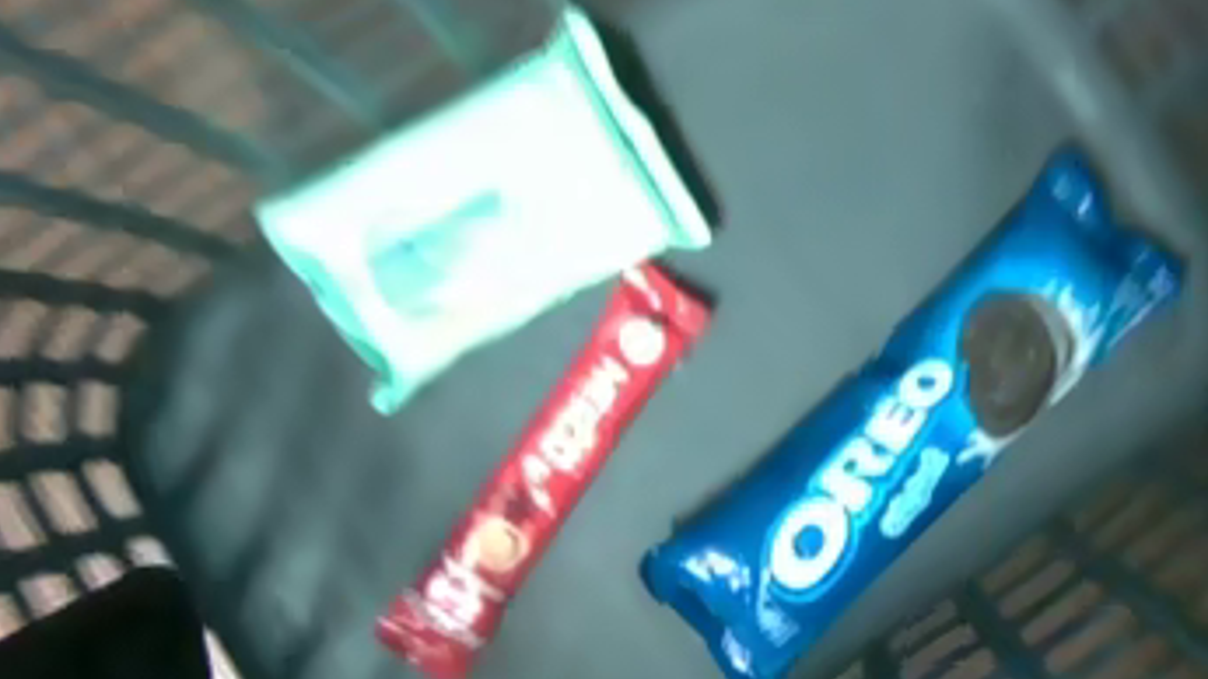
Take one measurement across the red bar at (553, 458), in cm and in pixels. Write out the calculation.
True size ≈ 15.7 cm
Edges: (413, 662), (675, 282)
Size in pixels = √((675 - 413)² + (662 - 282)²) = 462 px
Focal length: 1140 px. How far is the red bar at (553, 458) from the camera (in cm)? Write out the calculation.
Distance = focal length × true size / size in pixels = 1140 × 15.7 / 462 = 38.7 cm
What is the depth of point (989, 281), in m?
0.377
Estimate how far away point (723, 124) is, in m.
0.404
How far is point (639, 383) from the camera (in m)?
0.388
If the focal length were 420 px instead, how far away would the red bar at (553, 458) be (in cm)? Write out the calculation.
Distance = focal length × true size / size in pixels = 420 × 15.7 / 462 = 14.3 cm
